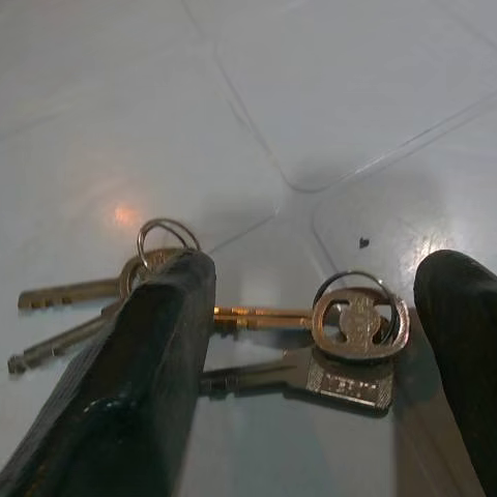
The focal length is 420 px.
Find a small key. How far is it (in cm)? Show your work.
Location: (359, 385)
Edges: (230, 367), (393, 385)
Span in the image = sqrt((393 - 230)^2 + (385 - 367)^2) = 164 px
True span ≈ 4.1 cm
Depth = focal length * true span / span in the image = 420 * 4.1 / 164 = 10.5 cm
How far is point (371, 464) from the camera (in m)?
0.094
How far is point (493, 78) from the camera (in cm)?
17.2
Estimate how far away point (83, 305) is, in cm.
13.0
